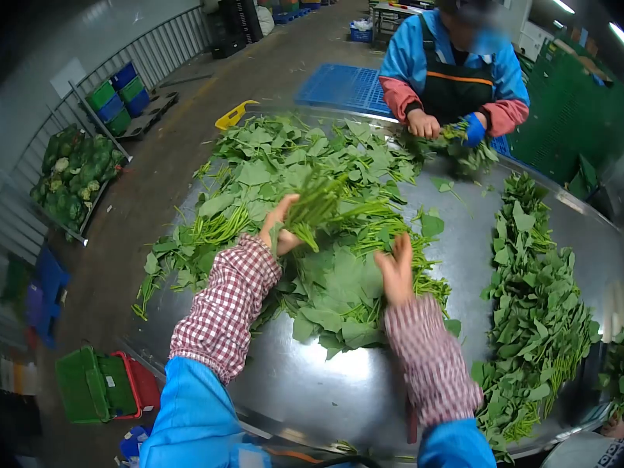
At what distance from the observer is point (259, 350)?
1.767 ft

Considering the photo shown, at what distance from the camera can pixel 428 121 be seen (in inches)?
23.12

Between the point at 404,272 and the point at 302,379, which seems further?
the point at 302,379

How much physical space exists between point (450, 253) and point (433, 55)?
63.5 cm

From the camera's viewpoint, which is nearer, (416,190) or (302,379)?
(302,379)

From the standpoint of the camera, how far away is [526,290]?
0.442 meters

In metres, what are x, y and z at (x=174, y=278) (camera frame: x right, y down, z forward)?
(-0.426, 0.135, 0.648)

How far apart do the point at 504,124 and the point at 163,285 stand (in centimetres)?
116.5

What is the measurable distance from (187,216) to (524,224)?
110.6 cm

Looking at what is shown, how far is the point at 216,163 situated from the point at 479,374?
1100 mm

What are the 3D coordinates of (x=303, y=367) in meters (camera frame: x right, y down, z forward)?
(-0.021, 0.321, 0.514)

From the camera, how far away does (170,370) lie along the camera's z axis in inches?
9.70

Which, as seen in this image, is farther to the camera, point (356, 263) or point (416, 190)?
point (416, 190)

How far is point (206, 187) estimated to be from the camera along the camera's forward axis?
786mm

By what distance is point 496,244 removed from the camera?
562 mm

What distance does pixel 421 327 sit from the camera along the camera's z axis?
12.34 inches

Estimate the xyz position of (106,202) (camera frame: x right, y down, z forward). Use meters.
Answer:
(-2.383, -0.386, 2.007)

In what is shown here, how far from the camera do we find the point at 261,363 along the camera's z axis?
52.3 centimetres

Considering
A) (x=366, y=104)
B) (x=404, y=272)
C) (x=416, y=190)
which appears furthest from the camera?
(x=366, y=104)

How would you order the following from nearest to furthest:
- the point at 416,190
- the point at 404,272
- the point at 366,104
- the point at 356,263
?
the point at 404,272 → the point at 356,263 → the point at 416,190 → the point at 366,104

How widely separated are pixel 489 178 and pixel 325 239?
685 mm

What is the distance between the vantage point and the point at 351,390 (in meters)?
0.476

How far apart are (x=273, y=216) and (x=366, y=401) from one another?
47.4 cm
